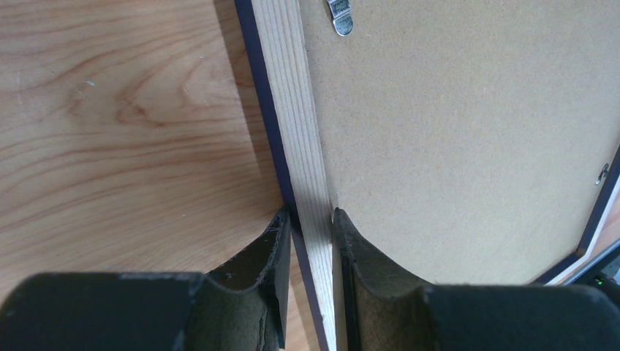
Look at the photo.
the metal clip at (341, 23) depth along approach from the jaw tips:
4.3 cm.
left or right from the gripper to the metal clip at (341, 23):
Right.
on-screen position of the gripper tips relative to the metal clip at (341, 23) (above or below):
Below.
